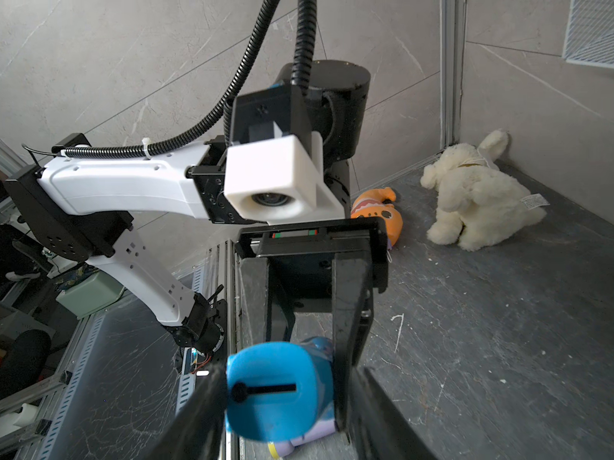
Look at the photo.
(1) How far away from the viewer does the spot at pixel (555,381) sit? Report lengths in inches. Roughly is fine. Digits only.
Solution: 14
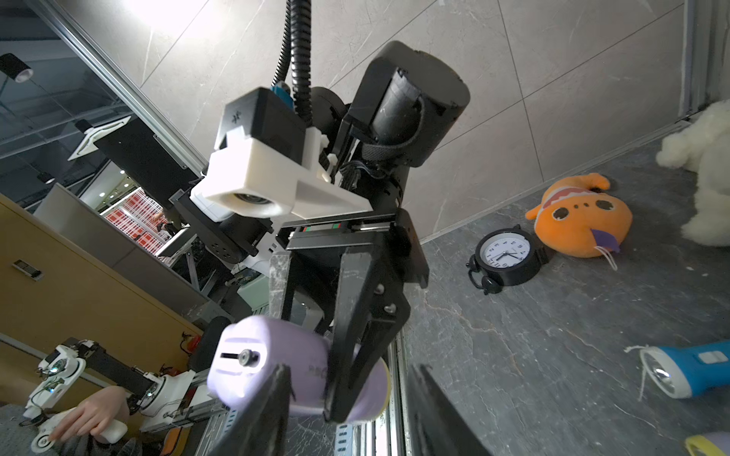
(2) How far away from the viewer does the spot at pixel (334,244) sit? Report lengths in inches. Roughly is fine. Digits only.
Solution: 6
